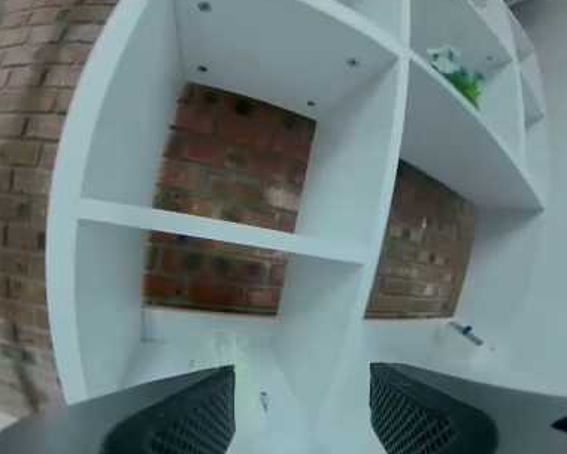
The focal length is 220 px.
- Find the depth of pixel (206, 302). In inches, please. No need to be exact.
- That's 19in.
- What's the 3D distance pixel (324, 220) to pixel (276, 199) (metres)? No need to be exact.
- It's about 0.21m.
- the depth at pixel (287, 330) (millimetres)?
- Roughly 370mm from the viewpoint.
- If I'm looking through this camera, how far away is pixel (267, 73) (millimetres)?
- 318mm, roughly.
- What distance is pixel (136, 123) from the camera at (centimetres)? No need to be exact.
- Approximately 23cm.
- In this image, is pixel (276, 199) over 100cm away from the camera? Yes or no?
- no
